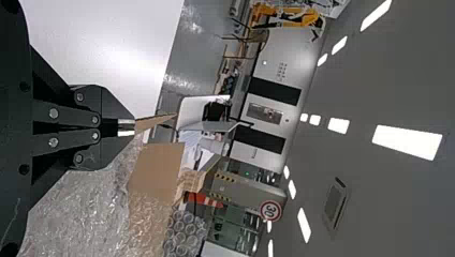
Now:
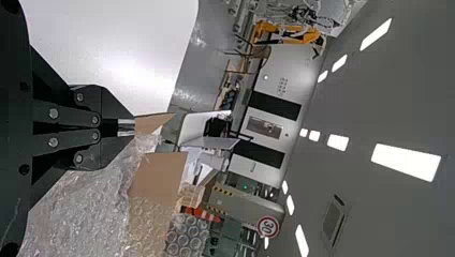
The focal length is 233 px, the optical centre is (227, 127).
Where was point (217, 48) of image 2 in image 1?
[213, 33]
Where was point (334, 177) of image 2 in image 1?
[335, 160]
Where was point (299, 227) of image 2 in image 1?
[301, 210]
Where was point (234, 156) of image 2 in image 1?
[235, 143]
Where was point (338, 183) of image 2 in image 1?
[339, 166]
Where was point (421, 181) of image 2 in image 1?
[422, 160]
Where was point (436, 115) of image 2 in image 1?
[438, 93]
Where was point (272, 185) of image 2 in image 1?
[273, 171]
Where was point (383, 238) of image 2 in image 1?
[384, 217]
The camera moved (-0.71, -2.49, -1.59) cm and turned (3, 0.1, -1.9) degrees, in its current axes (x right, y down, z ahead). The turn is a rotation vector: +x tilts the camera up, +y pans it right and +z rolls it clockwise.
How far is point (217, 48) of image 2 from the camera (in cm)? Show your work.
Same point in image 1: (213, 33)
Lens distortion: small
Corrected for the turn = (213, 33) rotated by (-3, -0.1, 1.9) degrees = (216, 46)
Parallax in y = 46 − 48 = -2 px, too small to triangulate
Depth ≈ 363.9 cm
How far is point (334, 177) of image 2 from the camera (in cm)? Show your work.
Same point in image 1: (335, 160)
Lens distortion: small
Corrected for the turn = (335, 160) rotated by (-3, -0.1, 1.9) degrees = (334, 176)
Parallax in y = 176 − 177 = -1 px, too small to triangulate
Depth ≈ 471.4 cm
